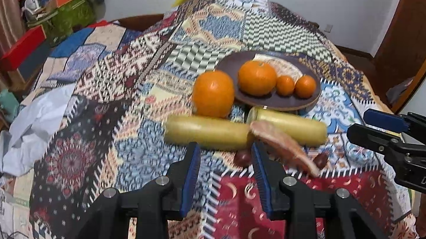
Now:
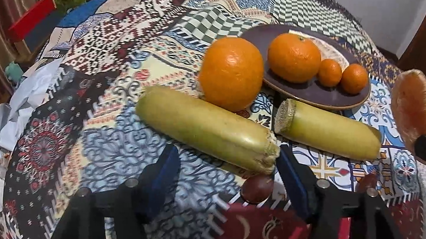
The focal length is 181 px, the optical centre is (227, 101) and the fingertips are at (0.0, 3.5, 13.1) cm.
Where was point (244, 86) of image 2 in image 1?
[223, 102]
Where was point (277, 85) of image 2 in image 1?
[246, 99]
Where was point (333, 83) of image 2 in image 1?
[289, 92]
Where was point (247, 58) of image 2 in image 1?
[223, 85]
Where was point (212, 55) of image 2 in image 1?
[199, 84]
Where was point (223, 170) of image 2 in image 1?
[215, 156]
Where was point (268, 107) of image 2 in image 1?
[241, 114]
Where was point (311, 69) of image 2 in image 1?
[269, 85]
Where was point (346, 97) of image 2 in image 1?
[301, 101]
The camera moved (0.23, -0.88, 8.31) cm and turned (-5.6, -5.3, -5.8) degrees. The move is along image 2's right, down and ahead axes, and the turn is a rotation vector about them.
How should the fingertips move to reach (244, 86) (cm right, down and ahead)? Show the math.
Same point in image 1: (223, 102)
Lens distortion: small
With the camera's turn undone = (223, 102) rotated by (5.6, 5.3, 5.8) degrees = (241, 85)
Parallax in x = 241 - 244 = -3 px, too small to triangulate
Estimated depth: about 13.6 cm
Right of the camera = (x - centre x) * depth / focal length = (244 - 227) * 13.6 / 181 = 1.3 cm
Down from the camera = (y - centre y) * depth / focal length = (86 - 101) * 13.6 / 181 = -1.1 cm
From the fingertips = (right, down, depth) - fingertips = (1.3, -1.1, 13.6) - (0.0, 3.5, 13.1) = (1.3, -4.6, 0.5) cm
Between the fingers? no
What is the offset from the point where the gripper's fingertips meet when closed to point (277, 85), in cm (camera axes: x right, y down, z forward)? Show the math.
Same point in image 1: (246, 99)
Lens distortion: too large to triangulate
Estimated depth: about 18.3 cm
Right of the camera: about 5.3 cm
Down from the camera: about -1.6 cm
From the fingertips = (right, down, depth) - fingertips = (5.3, -1.6, 18.3) - (0.0, 3.5, 13.1) = (5.3, -5.1, 5.2) cm
Between the fingers? no
